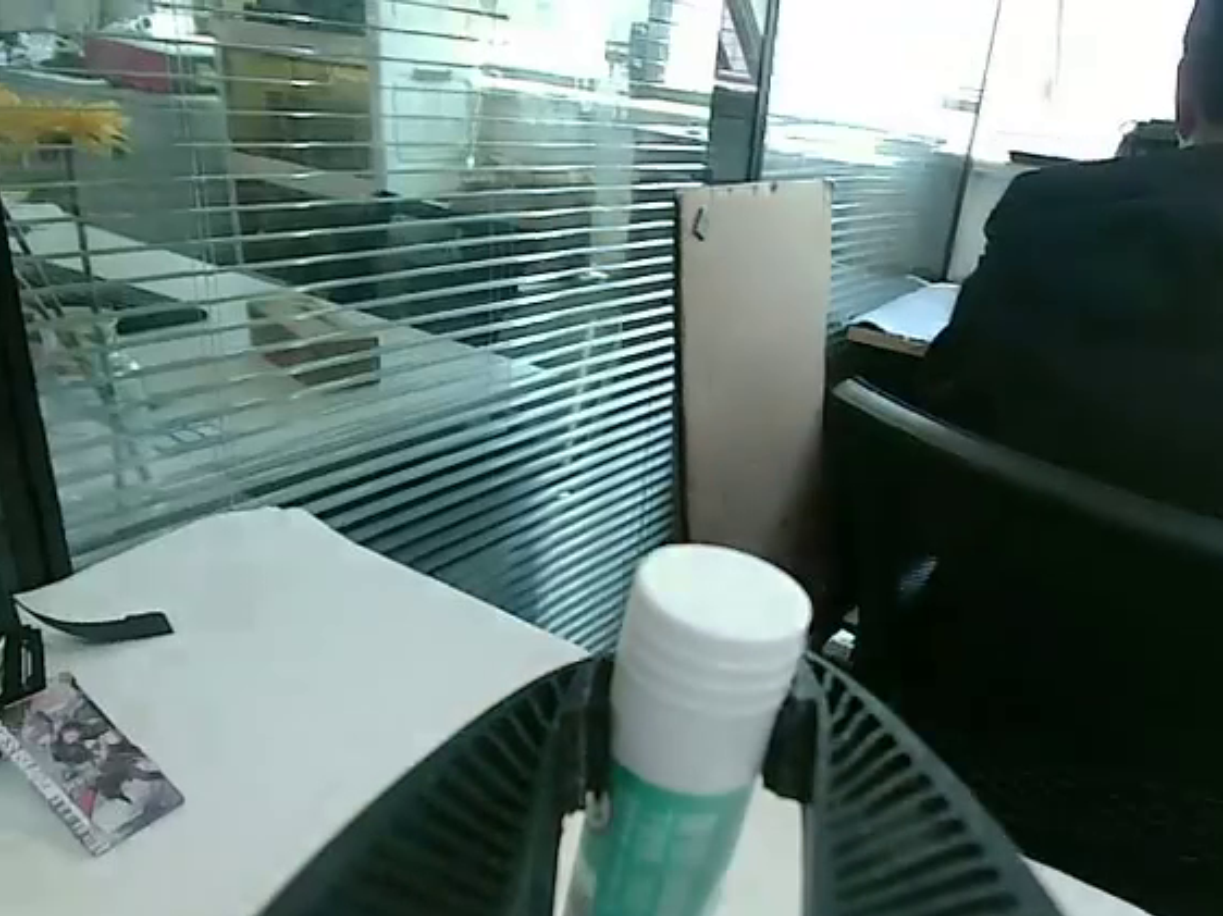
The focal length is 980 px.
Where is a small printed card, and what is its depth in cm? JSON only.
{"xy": [83, 762], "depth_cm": 51.5}
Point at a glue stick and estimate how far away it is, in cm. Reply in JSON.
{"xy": [660, 871], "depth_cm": 12.2}
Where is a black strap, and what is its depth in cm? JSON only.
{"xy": [94, 627], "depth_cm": 64.8}
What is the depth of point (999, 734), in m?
0.808
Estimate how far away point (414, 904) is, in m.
0.084
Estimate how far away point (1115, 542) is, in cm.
60.2
